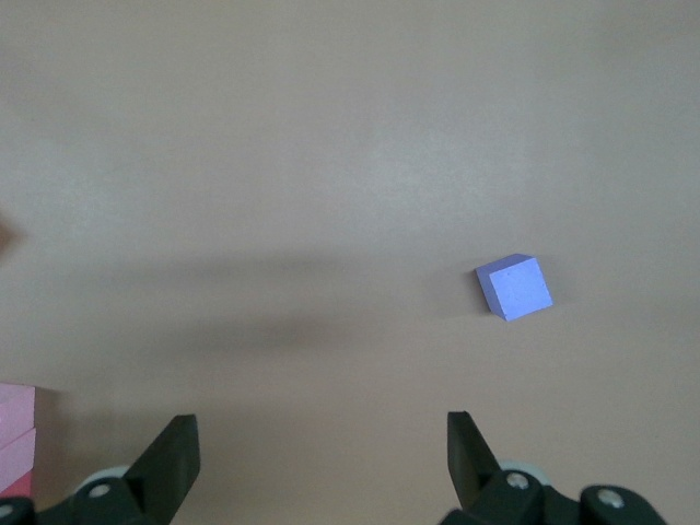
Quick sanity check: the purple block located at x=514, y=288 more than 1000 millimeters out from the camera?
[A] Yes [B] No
B
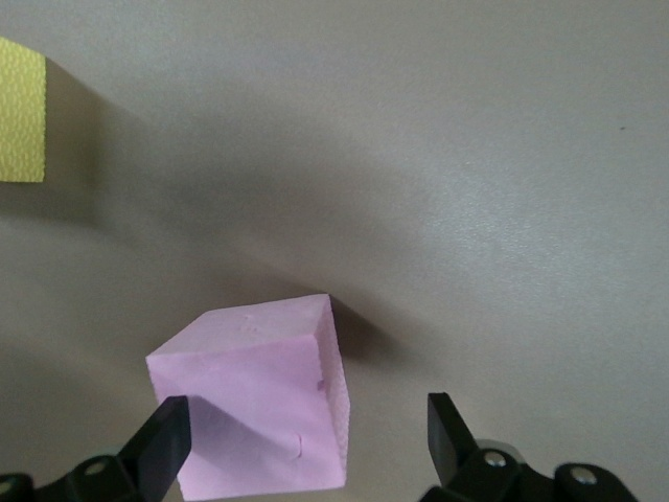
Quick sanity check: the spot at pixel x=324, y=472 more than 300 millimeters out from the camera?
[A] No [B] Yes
A
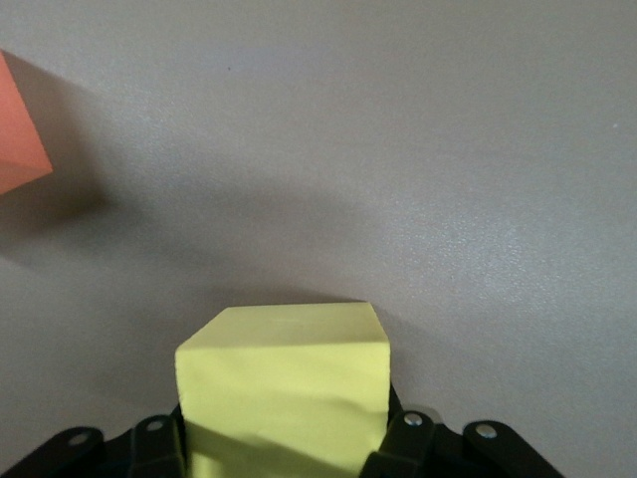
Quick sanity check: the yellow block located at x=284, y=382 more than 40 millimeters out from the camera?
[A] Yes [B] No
A
